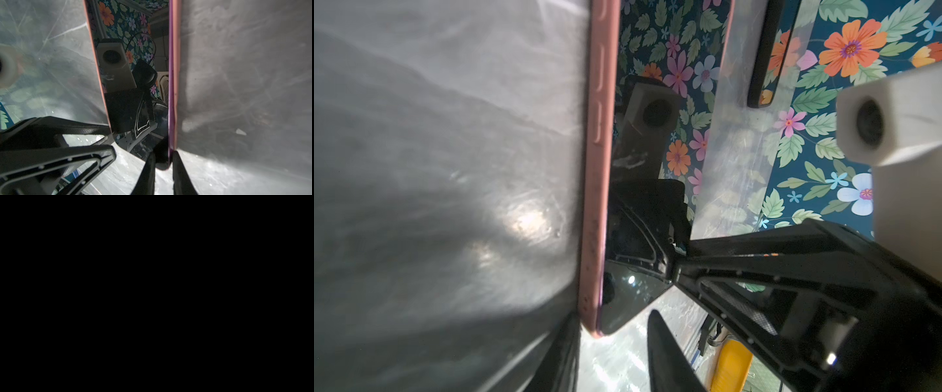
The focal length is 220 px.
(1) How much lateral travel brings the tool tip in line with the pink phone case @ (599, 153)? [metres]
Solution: 0.004 m left.
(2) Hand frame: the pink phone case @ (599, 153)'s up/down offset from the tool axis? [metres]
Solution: 0.068 m up.
